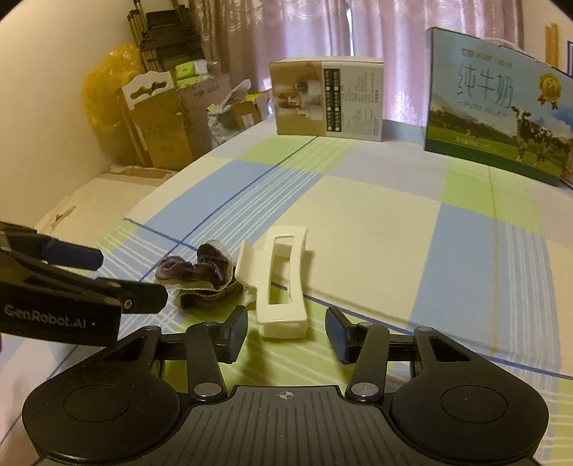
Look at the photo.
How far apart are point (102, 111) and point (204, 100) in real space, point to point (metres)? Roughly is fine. 0.60m
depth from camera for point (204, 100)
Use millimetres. 971mm
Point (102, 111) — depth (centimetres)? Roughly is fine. 100cm
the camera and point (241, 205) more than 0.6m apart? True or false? False
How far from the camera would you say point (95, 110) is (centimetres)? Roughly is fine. 101cm
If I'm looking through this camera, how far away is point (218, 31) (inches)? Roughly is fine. 50in
